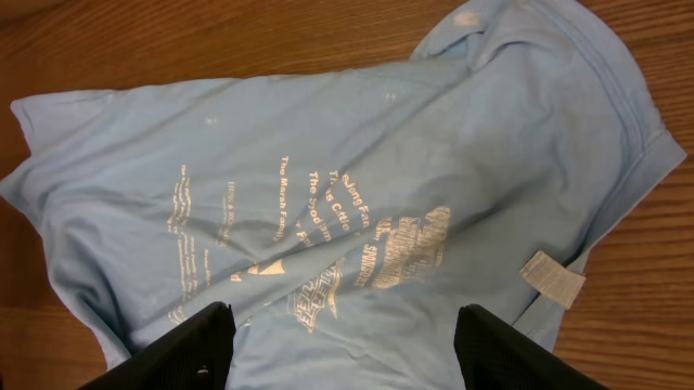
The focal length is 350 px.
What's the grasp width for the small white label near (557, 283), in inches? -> About 1.1 in.
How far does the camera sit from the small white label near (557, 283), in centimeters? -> It's roughly 26.7 cm from the lens.
